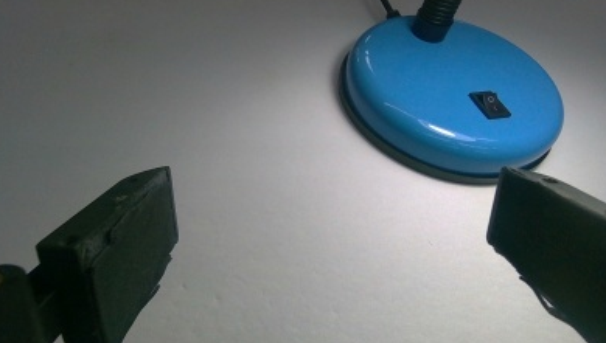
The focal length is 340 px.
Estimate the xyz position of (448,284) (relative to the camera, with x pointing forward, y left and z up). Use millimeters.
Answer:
(153, -66, -51)

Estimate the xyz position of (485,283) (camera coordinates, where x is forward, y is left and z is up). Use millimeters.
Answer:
(155, -84, -52)

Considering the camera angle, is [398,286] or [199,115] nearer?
[398,286]

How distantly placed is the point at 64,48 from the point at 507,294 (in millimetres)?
294

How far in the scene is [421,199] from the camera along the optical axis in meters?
0.180

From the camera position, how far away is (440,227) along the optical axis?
171 mm

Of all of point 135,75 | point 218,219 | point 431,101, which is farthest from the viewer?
point 135,75

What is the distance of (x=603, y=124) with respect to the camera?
0.239m

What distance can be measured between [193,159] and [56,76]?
0.358 ft

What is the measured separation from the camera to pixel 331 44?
0.259 meters

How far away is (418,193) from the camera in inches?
7.19

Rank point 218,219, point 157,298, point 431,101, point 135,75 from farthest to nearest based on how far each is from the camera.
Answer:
point 135,75
point 431,101
point 218,219
point 157,298

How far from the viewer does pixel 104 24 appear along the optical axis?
242mm

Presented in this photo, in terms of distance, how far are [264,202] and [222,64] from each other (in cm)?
11.4

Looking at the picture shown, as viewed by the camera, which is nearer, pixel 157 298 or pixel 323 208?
pixel 157 298

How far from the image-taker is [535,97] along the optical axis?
0.672 feet

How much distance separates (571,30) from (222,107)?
33.5 centimetres

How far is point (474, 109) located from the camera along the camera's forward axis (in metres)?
0.192

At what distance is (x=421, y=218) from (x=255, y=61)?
0.494 feet

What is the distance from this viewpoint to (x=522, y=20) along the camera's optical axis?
0.320m

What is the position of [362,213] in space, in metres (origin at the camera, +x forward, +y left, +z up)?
(0.170, -0.030, -0.021)

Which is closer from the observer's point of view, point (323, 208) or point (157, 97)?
point (323, 208)

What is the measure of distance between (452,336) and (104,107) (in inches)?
8.36
